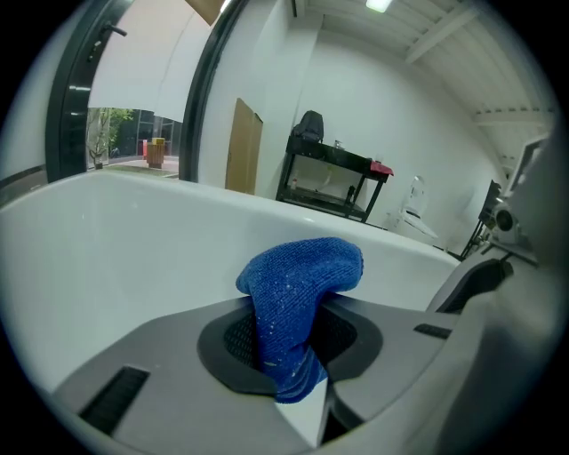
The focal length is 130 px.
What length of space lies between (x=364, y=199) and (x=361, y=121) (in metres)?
0.95

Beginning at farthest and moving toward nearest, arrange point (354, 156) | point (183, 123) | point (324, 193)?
1. point (324, 193)
2. point (354, 156)
3. point (183, 123)

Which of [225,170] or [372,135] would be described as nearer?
[225,170]

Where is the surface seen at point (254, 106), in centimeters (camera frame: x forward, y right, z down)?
(90.3, -26.5, -103.3)

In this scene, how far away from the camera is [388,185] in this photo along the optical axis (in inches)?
56.06

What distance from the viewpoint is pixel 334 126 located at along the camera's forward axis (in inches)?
49.23

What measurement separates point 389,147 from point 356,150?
1.496ft

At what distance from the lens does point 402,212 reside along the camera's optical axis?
4.298 ft

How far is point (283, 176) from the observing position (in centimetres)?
115.8

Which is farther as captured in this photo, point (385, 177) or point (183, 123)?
point (385, 177)

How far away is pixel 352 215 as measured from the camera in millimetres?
1212

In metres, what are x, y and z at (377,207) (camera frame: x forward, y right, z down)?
(1.559, 1.202, -0.257)

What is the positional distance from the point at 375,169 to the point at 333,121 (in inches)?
29.80

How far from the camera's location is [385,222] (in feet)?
5.30

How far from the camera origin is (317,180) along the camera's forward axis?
4.811 ft

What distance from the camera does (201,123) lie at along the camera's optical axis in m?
0.74

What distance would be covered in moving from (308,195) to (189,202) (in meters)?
1.24

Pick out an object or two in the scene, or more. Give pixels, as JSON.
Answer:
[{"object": "blue cloth", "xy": [298, 302]}, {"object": "tub wall", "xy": [107, 239]}]
